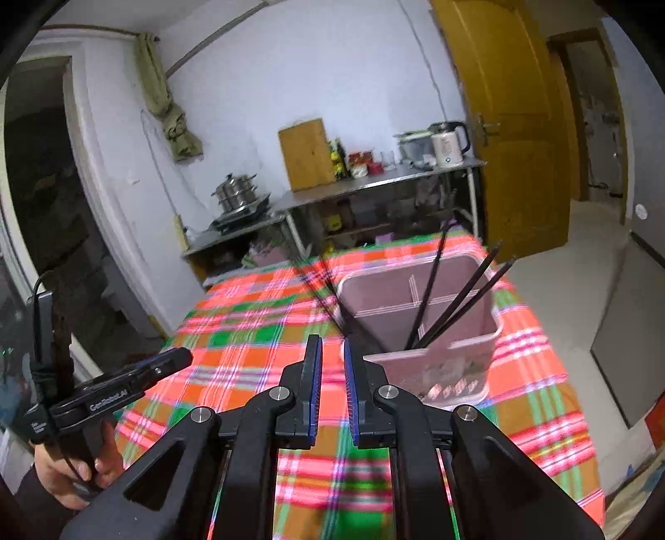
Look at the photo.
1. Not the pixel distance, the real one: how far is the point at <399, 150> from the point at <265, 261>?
About 108.7cm.
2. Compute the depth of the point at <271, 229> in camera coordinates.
About 138.5cm.
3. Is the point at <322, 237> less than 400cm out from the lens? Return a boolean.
True
